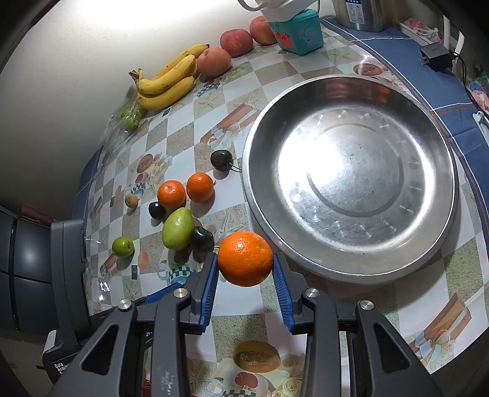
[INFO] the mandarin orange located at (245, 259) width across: 0.034m
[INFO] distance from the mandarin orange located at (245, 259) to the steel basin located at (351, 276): 0.083m
